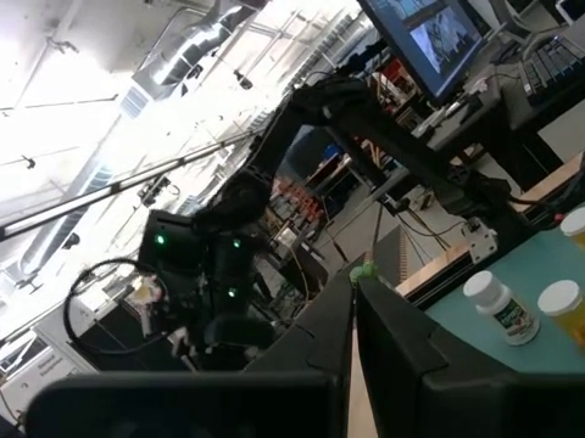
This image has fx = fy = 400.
> Planning a pinch grasp on the white-capped bottle: how wide is it? Don't use digits.
Four centimetres.
> camera to the white-capped bottle distance pls
Don't use digits.
Forty-nine centimetres.
> How long is the white-capped bottle please? Don't use digits.
Ten centimetres.
